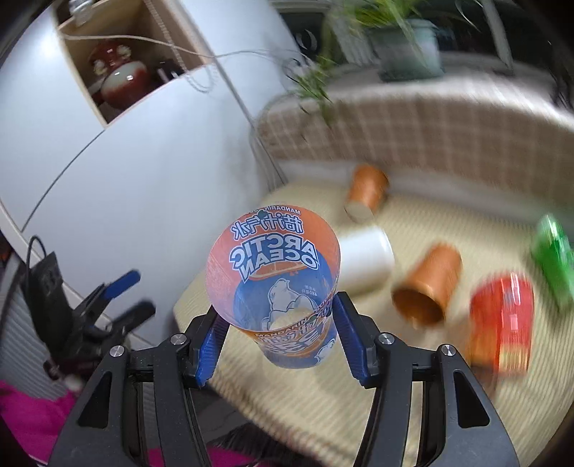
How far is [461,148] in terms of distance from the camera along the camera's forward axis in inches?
8.69

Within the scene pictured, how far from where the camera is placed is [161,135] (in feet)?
1.32

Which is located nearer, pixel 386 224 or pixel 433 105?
pixel 433 105

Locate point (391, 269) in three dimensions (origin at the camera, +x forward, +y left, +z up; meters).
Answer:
(0.236, -0.127, -0.036)

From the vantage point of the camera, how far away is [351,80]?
0.43 meters

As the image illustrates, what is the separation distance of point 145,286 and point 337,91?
2.027 feet

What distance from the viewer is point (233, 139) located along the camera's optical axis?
520 millimetres

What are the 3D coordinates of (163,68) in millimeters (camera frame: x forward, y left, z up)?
(429, 351, 498)

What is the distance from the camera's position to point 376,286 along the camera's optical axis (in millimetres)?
274

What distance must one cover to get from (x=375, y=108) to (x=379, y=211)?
0.591ft

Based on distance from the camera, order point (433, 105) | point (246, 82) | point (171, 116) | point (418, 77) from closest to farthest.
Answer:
point (433, 105) < point (418, 77) < point (171, 116) < point (246, 82)

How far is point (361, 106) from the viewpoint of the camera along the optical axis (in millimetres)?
299

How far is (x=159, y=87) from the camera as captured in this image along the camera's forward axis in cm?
36.2

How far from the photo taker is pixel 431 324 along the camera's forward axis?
0.19 metres

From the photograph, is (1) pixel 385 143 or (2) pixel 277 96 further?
(2) pixel 277 96

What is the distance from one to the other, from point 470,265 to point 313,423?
280mm

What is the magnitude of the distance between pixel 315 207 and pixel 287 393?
354mm
